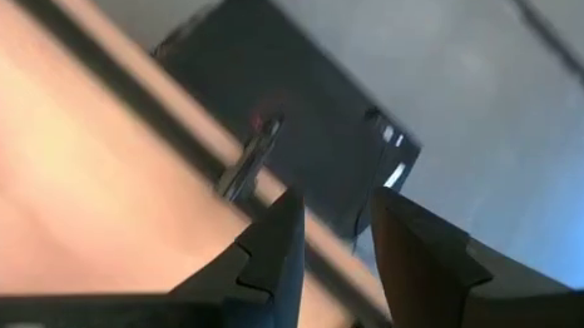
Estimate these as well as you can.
(1) What is the distance between the camera and the spot at (505, 208)?
A: 73 centimeters
B: 133 centimeters
C: 437 centimeters
D: 241 centimeters
Solution: B
(2) In terms of depth, which comes first from the camera: the spot at (414, 41) or the spot at (1, 200)?
A: the spot at (414, 41)
B: the spot at (1, 200)
Solution: B
(3) How far is the spot at (540, 254) from me, looking through this camera?
A: 87 centimeters
B: 135 centimeters
Solution: B
(4) Can you tell how far the spot at (0, 261) is from the camera?
A: 18 centimeters
B: 12 centimeters
C: 8 centimeters
D: 28 centimeters
Solution: D
(5) the depth at the spot at (99, 185)?
A: 43 centimeters
B: 29 centimeters
Solution: B
(6) Report the depth value at the spot at (489, 4).
A: 274 centimeters
B: 137 centimeters
C: 549 centimeters
Solution: B
(7) The spot at (1, 200) from the spot at (0, 261), distance?
A: 36 centimeters
B: 4 centimeters
C: 8 centimeters
D: 17 centimeters
Solution: B
(8) If you measured straight from the spot at (99, 185) to the spot at (505, 208) with a ruler, what would you get?
A: 61 centimeters
B: 293 centimeters
C: 28 centimeters
D: 134 centimeters
Solution: D
